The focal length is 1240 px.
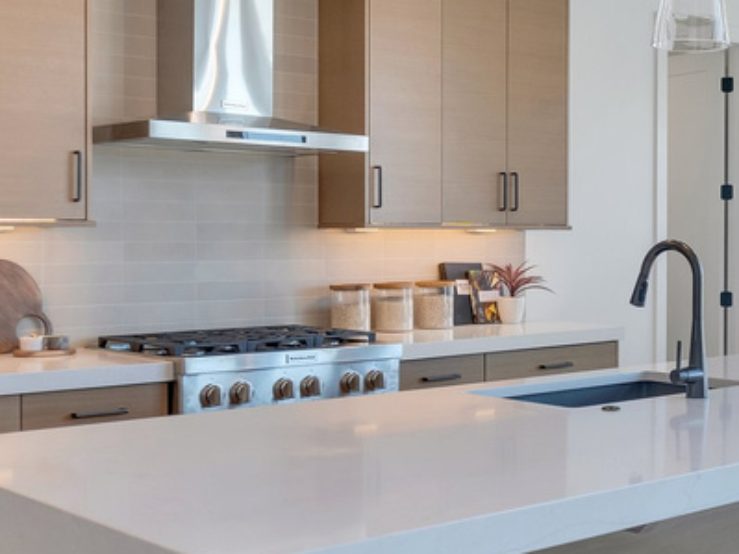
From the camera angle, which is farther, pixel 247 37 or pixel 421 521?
pixel 247 37

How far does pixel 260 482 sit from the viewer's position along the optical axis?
5.87 feet

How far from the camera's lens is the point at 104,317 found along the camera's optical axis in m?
4.37

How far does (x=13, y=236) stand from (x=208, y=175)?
73 cm

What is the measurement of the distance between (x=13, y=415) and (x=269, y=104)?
4.63ft

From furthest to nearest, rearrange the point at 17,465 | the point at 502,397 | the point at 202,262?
1. the point at 202,262
2. the point at 502,397
3. the point at 17,465

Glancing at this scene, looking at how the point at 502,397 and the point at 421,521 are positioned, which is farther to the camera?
the point at 502,397

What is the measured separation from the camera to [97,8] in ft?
14.1

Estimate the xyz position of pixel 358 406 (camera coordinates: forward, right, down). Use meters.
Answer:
(2.55, -0.02, 0.26)

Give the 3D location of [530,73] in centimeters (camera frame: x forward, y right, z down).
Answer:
(514, 68, -86)

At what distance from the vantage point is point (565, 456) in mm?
1947

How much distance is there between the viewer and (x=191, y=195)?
4.55m

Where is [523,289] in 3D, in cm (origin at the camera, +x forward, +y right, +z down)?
(538, 67, 6)

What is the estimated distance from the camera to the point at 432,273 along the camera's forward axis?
206 inches

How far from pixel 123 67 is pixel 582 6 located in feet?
7.53

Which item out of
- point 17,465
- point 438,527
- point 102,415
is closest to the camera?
point 438,527

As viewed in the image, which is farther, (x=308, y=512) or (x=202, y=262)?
(x=202, y=262)

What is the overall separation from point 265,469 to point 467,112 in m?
3.23

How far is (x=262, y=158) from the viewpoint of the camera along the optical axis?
185 inches

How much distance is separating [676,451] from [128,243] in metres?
2.80

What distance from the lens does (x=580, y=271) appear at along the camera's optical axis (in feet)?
18.8

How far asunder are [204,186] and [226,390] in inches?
38.6

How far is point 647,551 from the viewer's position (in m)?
2.38
